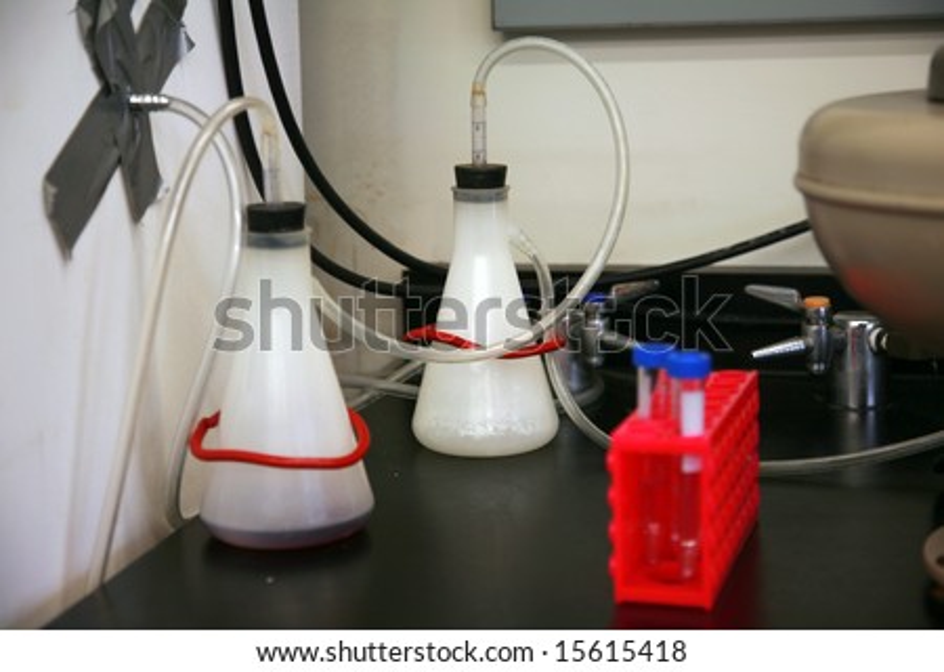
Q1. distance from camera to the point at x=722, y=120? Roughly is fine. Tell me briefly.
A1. Around 1.7 metres.

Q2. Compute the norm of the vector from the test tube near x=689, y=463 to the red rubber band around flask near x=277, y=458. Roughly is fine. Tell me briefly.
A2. roughly 0.3 metres

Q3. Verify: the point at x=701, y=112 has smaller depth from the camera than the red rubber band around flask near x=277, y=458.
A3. No.

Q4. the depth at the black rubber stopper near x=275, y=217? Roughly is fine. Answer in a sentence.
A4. I'd say 1.3 metres.

